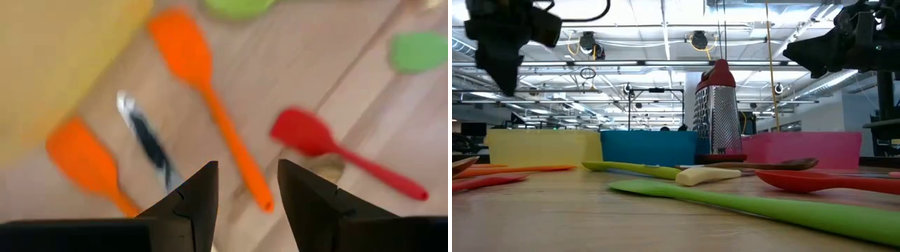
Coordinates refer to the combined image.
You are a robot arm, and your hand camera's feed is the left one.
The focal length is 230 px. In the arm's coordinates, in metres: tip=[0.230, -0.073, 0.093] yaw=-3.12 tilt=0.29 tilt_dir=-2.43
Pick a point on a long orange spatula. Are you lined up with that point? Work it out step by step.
Long orange spatula: pixel (203, 91)
Going straight down, the gripper lands at: (212, 131)
Gap right in the image ≈ -0.007 m
Gap up in the image ≈ 0.036 m
Image right, in the arm's axes = (cos(yaw), sin(yaw)) = (cos(-3.12), sin(-3.12)) = (-1.000, -0.022)
Image up, in the arm's axes = (-sin(yaw), cos(yaw)) = (0.022, -1.000)
Move = gap right · image right + gap up · image up = -0.007 · (-1.000, -0.022) + 0.036 · (0.022, -1.000) = (0.008, -0.036) m
New position = tip + move = (0.230, -0.073) + (0.008, -0.036) = (0.238, -0.109) m
Length of the move = √(0.008² + (-0.036)²) = 0.037 m
Lined up (within 0.02 m)? 0.037 ≥ 0.02, so no
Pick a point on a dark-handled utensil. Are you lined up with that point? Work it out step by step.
Dark-handled utensil: pixel (146, 140)
Going straight down, the gripper lands at: (212, 131)
Gap right in the image ≈ -0.057 m
Gap up in the image ≈ -0.006 m
Image right, in the arm's axes = (cos(yaw), sin(yaw)) = (cos(-3.12), sin(-3.12)) = (-1.000, -0.022)
Image up, in the arm's axes = (-sin(yaw), cos(yaw)) = (0.022, -1.000)
Move = gap right · image right + gap up · image up = -0.057 · (-1.000, -0.022) + (-0.006) · (0.022, -1.000) = (0.057, 0.007) m
New position = tip + move = (0.230, -0.073) + (0.057, 0.007) = (0.287, -0.066) m
Length of the move = √(0.057² + 0.007²) = 0.057 m
Lined up (within 0.02 m)? 0.057 ≥ 0.02, so no
